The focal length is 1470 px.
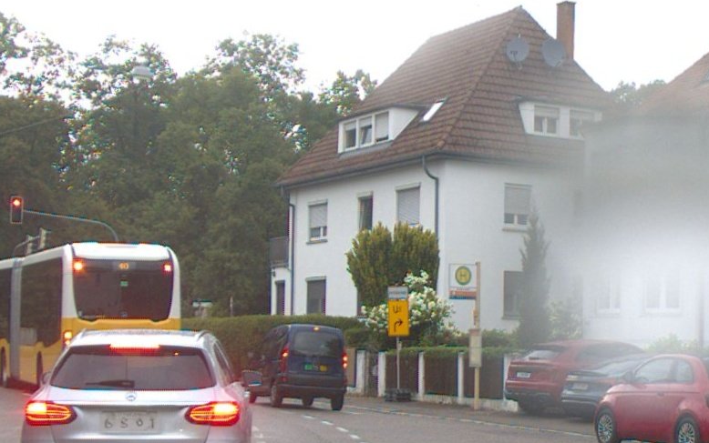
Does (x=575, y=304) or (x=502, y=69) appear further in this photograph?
(x=502, y=69)

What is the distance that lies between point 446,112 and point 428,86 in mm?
4279

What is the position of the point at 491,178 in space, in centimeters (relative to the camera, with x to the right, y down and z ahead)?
(470, -141, 5051)

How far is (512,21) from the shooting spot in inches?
2129

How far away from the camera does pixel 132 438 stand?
1087cm

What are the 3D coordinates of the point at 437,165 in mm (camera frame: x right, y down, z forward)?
(2848, -1821, 50308)

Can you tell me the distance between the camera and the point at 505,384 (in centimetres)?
3465

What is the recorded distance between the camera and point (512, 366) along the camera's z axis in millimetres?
32884

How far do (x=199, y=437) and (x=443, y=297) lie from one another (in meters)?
30.5

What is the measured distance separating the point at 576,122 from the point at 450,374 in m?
17.6

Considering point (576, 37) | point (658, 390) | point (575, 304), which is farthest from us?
point (576, 37)

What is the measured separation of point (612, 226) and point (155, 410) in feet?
105

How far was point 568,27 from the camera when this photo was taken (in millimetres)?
55217

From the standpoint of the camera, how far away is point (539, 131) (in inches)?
2034

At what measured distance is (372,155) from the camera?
53.5 m

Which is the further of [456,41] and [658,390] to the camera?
[456,41]

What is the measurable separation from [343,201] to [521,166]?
822 cm

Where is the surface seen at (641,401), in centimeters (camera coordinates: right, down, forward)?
(443, 266, 2245)

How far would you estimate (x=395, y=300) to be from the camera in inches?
1542

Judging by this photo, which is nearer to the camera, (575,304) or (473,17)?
(575,304)

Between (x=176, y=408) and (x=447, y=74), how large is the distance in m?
44.6

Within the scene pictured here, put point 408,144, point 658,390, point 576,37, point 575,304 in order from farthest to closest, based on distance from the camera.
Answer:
point 576,37 → point 408,144 → point 575,304 → point 658,390

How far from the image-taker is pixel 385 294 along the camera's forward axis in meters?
42.4
